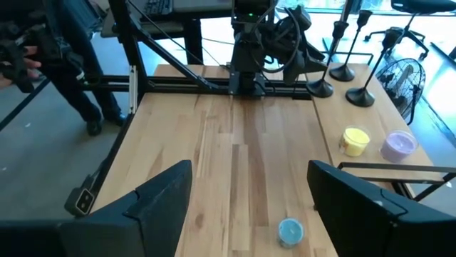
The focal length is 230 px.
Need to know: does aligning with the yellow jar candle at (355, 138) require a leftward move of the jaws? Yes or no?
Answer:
No
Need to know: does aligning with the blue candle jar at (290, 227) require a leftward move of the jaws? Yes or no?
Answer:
No
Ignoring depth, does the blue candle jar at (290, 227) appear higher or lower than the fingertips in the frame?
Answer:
In the frame, the blue candle jar at (290, 227) appears lower than the fingertips.
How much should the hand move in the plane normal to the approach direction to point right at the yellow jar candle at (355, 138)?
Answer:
Move 22.8 centimetres to the right and 11.9 centimetres down.
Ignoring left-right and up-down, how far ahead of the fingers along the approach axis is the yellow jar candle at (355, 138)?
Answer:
About 31.6 centimetres along the axis.
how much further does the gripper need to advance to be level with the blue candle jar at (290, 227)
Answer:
About 27.3 centimetres along the axis.
